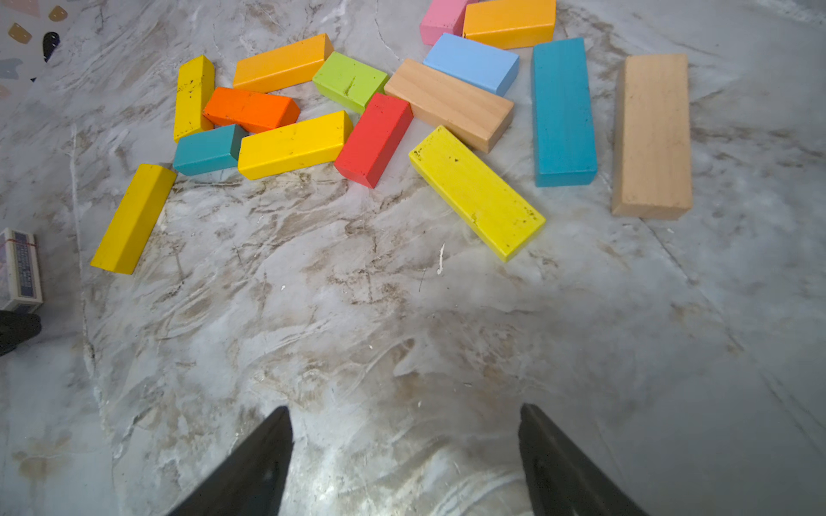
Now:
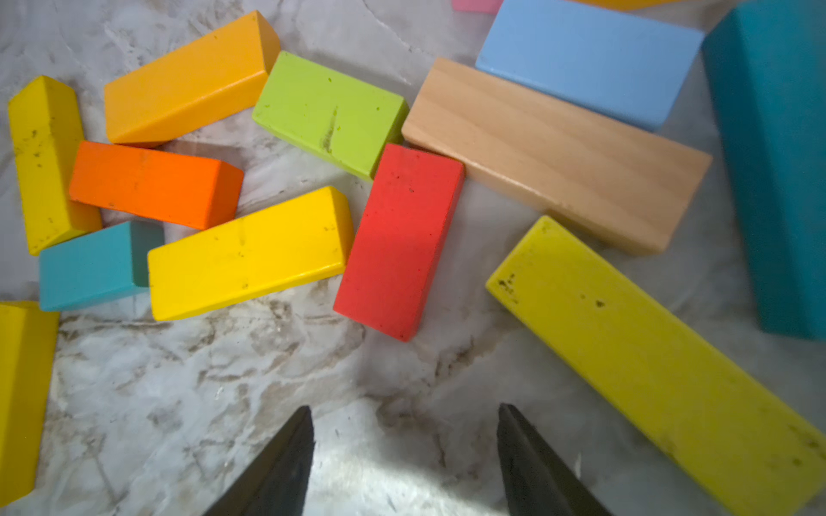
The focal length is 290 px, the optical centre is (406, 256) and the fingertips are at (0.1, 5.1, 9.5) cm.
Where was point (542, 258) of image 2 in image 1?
[435, 142]
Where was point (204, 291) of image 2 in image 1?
[268, 155]
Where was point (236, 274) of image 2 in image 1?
[287, 147]
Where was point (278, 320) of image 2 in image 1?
[302, 182]
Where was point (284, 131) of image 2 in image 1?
[326, 86]
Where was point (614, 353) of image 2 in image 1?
[458, 181]
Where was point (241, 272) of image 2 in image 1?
[290, 147]
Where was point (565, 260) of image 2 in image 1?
[445, 143]
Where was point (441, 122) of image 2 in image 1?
[402, 84]
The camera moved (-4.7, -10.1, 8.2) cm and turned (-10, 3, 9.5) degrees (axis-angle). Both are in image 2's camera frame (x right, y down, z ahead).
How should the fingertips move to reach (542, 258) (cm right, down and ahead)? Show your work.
Match in image 1: (435, 142)
Lens distortion: small, but non-square pixels can throw off triangulation
Depth ≈ 8.9 cm
Right of the camera = (x - centre x) * depth / focal length = (542 - 406) * 8.9 / 290 = 4.2 cm
Down from the camera = (y - centre y) * depth / focal length = (258 - 256) * 8.9 / 290 = 0.1 cm
From the fingertips = (right, down, depth) - fingertips = (4.2, 0.1, 8.9) - (0.1, 5.1, 9.5) = (4.1, -5.0, -0.6) cm
Between the fingers? no
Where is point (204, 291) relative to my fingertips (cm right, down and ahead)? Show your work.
Match in image 1: (268, 155)
Lens distortion: small, but non-square pixels can throw off triangulation
Depth ≈ 11.8 cm
Right of the camera = (x - centre x) * depth / focal length = (204 - 406) * 11.8 / 290 = -8.2 cm
Down from the camera = (y - centre y) * depth / focal length = (291 - 256) * 11.8 / 290 = 1.4 cm
From the fingertips = (right, down, depth) - fingertips = (-8.2, 1.4, 11.8) - (0.1, 5.1, 9.5) = (-8.3, -3.7, 2.3) cm
Between the fingers? no
